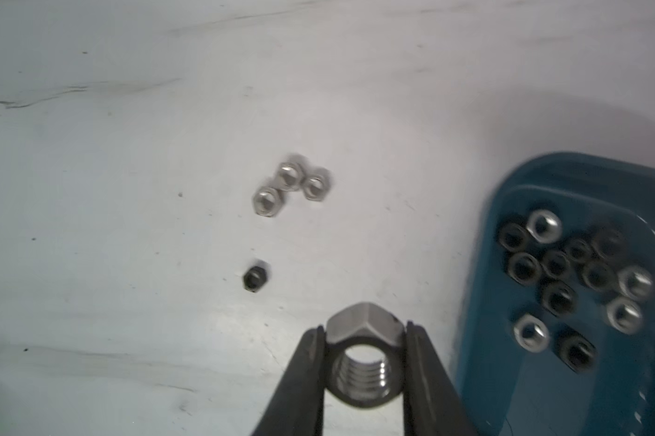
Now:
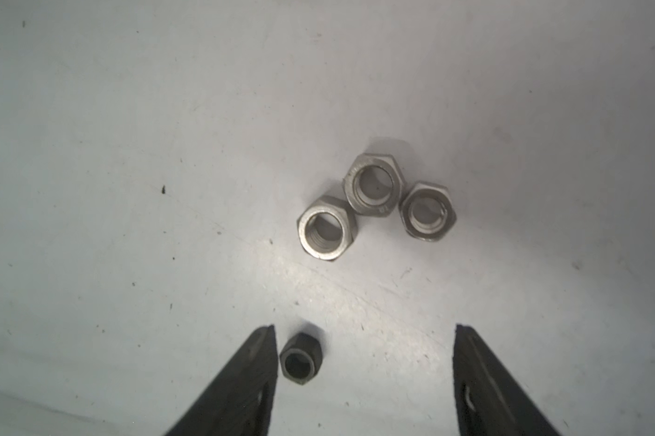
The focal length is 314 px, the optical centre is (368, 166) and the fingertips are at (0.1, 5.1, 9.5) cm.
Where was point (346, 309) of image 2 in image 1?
[279, 248]
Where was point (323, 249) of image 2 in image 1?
[264, 211]
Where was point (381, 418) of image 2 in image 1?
[300, 311]
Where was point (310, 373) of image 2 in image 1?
[259, 285]
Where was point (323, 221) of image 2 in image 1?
[265, 199]
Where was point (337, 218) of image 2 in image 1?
[272, 197]
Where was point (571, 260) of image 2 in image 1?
[385, 205]
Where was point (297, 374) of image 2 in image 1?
[252, 286]
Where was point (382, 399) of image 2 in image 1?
[300, 299]
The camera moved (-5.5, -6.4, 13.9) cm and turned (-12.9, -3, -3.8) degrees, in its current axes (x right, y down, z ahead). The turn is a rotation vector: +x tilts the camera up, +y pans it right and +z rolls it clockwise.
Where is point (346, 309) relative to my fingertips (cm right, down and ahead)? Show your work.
Same point in image 1: (279, 248)
Lens distortion: small
Corrected for the turn = (279, 248) rotated by (12.9, 3, 3.8) degrees = (296, 170)
Shift in y = 170 - 309 = -139 px
Pixels from centre = 170 - 166 = 4 px
Depth = (focal length * move down - pixels from centre * move ahead) / shift = (314 * (-6.4) - 4 * 13.9) / (-139) = (-2009.6 - 55.6) / (-139) = -2065.2 / (-139) = 14.9 cm
Right of the camera: about -1.1 cm
Down from the camera: about 6.4 cm
From the fingertips = (right, down, depth) - fingertips = (-1.1, 6.4, 14.9) - (0.1, 5.1, 9.5) = (-1.2, 1.3, 5.4) cm
Between the fingers? no
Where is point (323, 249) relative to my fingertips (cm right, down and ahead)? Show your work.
Same point in image 1: (264, 211)
Lens distortion: small
Corrected for the turn = (264, 211) rotated by (12.9, 3, 3.8) degrees = (282, 134)
Shift in y = 134 - 249 = -115 px
Pixels from centre = 134 - 166 = -32 px
Depth = (focal length * move down - pixels from centre * move ahead) / shift = (314 * (-6.4) - (-32) * 13.9) / (-115) = (-2009.6 - (-444.8)) / (-115) = -1564.8 / (-115) = 13.6 cm
Right of the camera: about -2.0 cm
Down from the camera: about 3.4 cm
From the fingertips = (right, down, depth) - fingertips = (-2.0, 3.4, 13.6) - (0.1, 5.1, 9.5) = (-2.1, -1.7, 4.1) cm
Between the fingers? no
